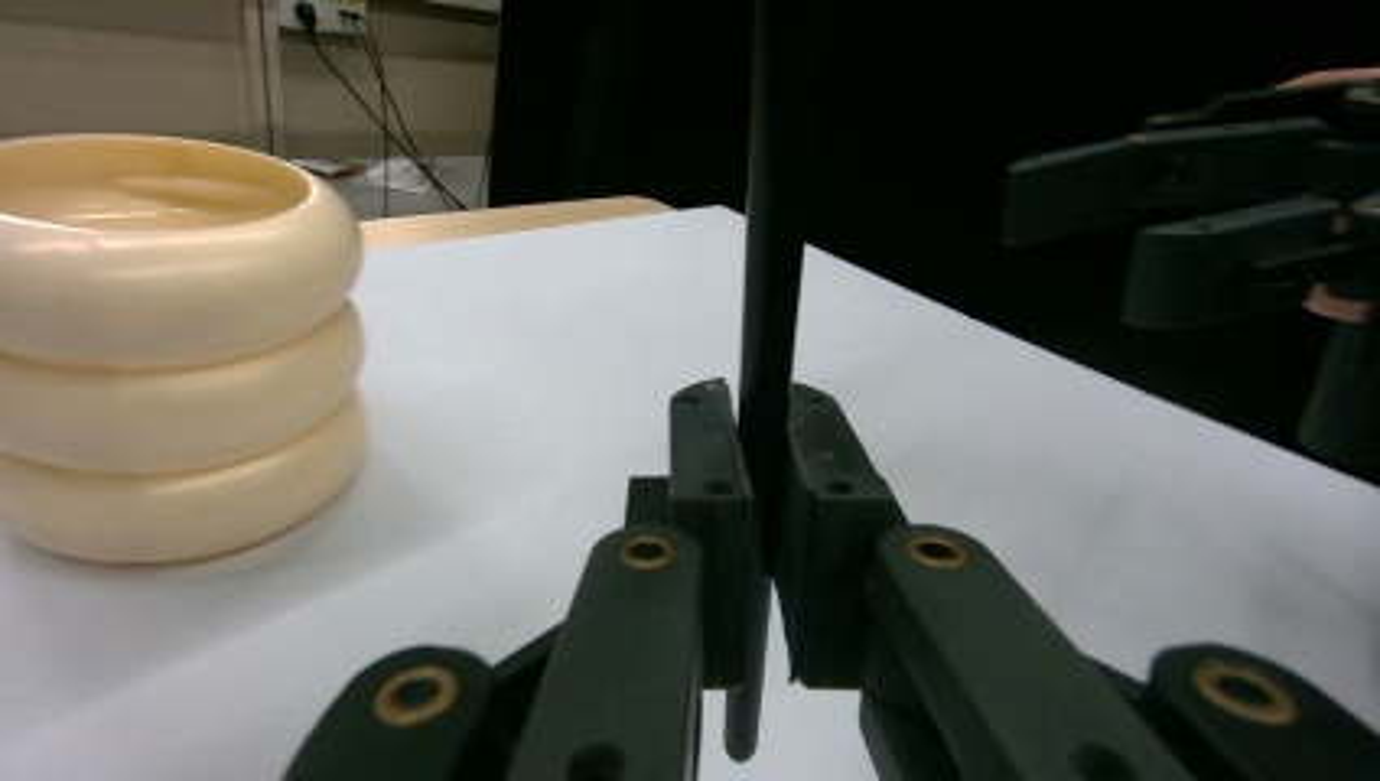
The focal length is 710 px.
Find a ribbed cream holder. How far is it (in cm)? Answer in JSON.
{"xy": [183, 427], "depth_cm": 17.9}
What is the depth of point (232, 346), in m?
0.178
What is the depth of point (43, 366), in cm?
16.5
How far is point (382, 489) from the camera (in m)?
0.249
